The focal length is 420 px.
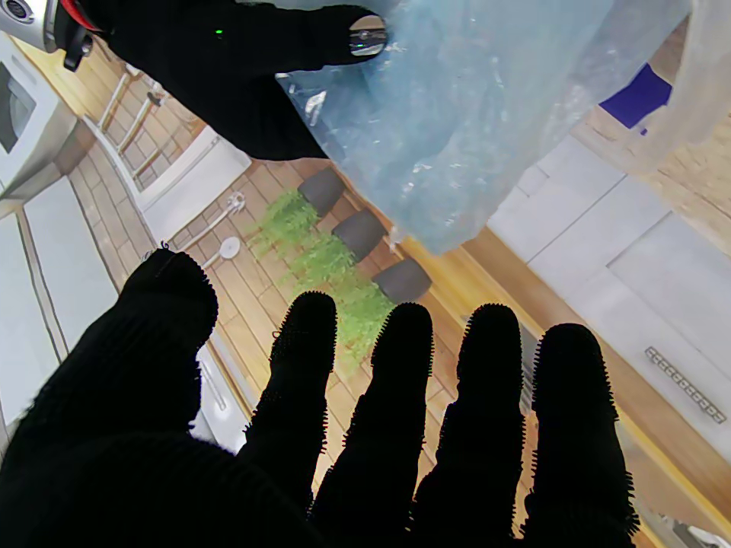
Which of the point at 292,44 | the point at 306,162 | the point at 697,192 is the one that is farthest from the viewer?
the point at 306,162

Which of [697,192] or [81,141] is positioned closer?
[697,192]

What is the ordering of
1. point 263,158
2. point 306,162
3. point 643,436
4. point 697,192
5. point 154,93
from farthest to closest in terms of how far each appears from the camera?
point 154,93, point 306,162, point 643,436, point 697,192, point 263,158

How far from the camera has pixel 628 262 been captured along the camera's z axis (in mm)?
392

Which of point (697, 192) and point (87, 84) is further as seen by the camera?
point (87, 84)

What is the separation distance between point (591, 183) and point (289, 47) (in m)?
0.34

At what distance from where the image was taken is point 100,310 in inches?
23.07

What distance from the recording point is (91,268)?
0.62 meters

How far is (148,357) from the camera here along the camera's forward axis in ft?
0.21

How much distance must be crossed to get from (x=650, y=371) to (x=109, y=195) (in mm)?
749

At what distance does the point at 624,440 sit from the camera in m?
0.37

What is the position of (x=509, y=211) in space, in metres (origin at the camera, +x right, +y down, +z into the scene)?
(0.150, -0.064, 0.440)

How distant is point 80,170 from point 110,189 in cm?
9.9

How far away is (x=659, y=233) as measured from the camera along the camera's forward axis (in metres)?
0.38

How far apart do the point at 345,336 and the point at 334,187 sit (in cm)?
18.7

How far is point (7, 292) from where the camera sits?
2.191ft

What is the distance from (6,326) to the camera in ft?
2.11

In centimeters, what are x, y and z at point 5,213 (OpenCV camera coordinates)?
(-65.2, -11.0, 73.5)

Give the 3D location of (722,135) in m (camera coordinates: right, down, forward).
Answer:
(0.206, -0.080, 0.245)

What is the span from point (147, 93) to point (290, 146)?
22.20 inches

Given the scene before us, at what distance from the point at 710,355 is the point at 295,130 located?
0.39 meters

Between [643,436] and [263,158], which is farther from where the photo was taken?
[643,436]

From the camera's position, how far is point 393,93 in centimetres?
18.4
